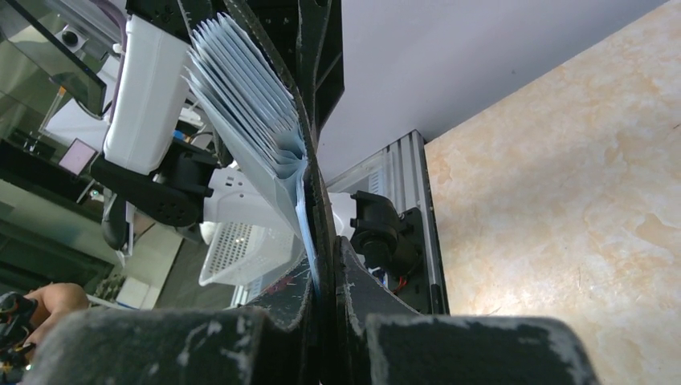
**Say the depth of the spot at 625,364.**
32.0cm

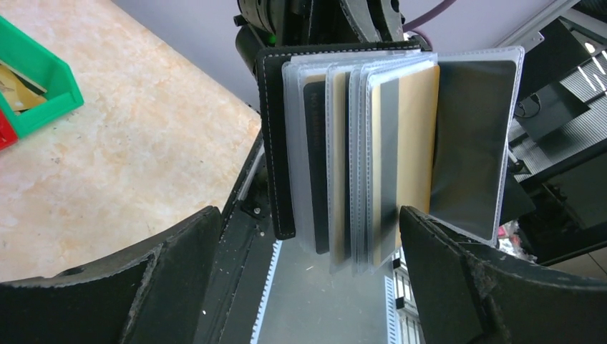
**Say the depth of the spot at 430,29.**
75.2cm

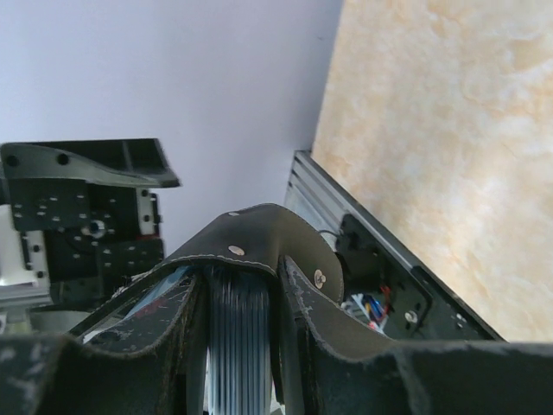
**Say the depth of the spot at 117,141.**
25.6cm

